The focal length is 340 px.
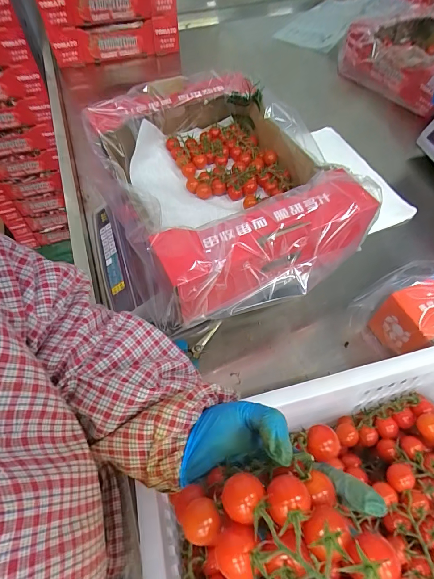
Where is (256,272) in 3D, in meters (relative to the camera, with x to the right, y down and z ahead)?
(0.048, -0.021, 0.416)

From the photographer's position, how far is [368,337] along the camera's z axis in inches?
21.74

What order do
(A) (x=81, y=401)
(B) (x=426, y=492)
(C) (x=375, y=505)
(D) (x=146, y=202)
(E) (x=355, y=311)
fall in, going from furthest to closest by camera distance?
(E) (x=355, y=311) > (D) (x=146, y=202) > (B) (x=426, y=492) > (A) (x=81, y=401) > (C) (x=375, y=505)

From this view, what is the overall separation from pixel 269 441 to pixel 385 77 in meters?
1.128

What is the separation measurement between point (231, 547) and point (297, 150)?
1.736 ft

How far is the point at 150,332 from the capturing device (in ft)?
1.074

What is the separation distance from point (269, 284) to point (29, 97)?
1189 millimetres

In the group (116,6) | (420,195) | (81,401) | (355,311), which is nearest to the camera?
(81,401)

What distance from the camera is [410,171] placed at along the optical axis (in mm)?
877

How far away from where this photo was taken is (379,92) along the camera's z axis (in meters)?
1.008

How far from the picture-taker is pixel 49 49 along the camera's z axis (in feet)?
3.066

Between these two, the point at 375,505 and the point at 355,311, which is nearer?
the point at 375,505

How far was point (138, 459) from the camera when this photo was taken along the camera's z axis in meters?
0.266

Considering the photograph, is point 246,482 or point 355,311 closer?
point 246,482

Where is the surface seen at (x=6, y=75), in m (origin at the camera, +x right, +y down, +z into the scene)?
(-0.667, -0.676, 1.068)

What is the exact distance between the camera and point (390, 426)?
0.406 m

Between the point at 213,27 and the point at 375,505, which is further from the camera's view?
the point at 213,27

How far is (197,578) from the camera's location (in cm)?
32.5

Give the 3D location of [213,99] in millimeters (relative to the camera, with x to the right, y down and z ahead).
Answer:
(-7, -333, 592)

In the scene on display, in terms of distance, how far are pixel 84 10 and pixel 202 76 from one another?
0.697 metres

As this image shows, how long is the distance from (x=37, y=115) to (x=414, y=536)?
146.1 cm

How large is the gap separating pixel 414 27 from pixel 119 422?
54.47 inches

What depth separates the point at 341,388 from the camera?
0.365 m
